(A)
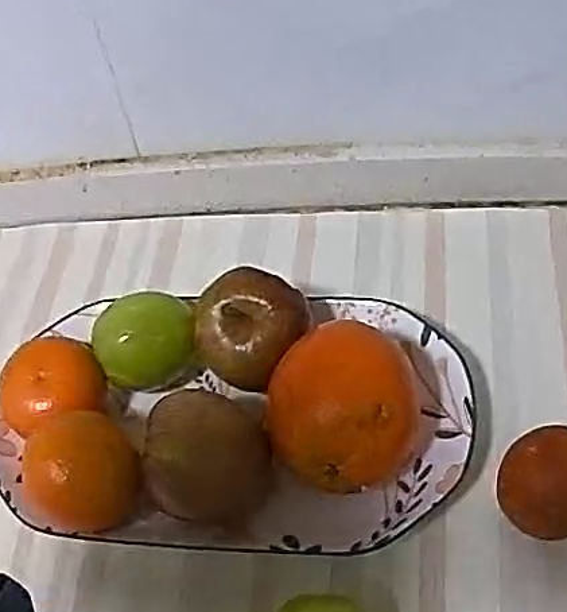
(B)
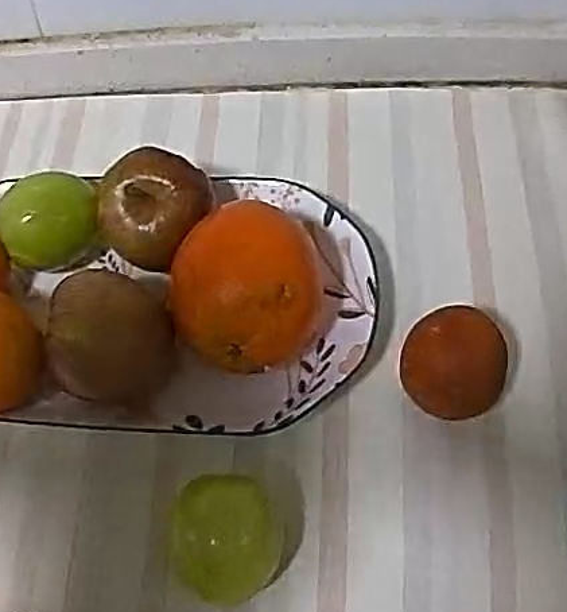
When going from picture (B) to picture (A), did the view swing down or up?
Up
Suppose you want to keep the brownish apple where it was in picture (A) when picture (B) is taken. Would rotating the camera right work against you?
Yes
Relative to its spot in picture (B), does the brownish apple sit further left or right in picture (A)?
Right
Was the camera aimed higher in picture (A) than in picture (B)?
Yes
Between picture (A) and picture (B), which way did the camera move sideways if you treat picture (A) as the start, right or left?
Right
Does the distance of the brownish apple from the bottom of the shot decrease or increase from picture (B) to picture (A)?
Decrease
